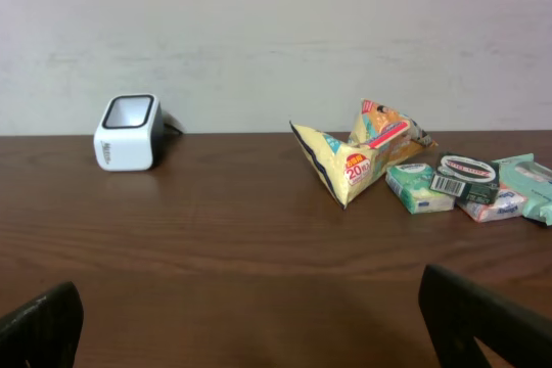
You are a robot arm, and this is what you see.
How far does the yellow-orange snack bag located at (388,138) sit to either side of the jaws?
a: right: 0.190 meters
b: left: 0.190 meters
a
how far r the fingers from the packet located at (409,178)
a: 0.378 meters
b: 0.558 meters
c: 1.217 meters
d: 0.824 meters
a
Distance the end effector must still advance to draw even with the barcode label located at (447,185)?
a: 0.520 meters
b: 1.951 meters
c: 1.007 meters
d: 0.268 meters
d
How far does the hand need to go straight ahead to be even with the yellow-orange snack bag?
a: 0.089 meters
b: 0.345 meters
c: 0.175 meters
d: 0.045 meters
b
